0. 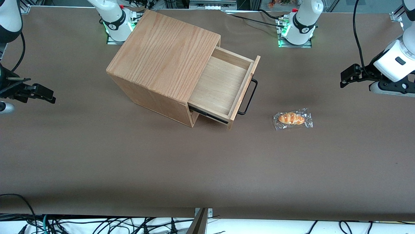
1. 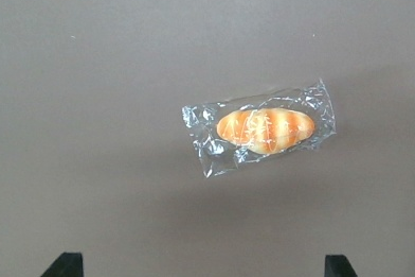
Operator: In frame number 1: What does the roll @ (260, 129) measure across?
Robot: ~2.4 in.
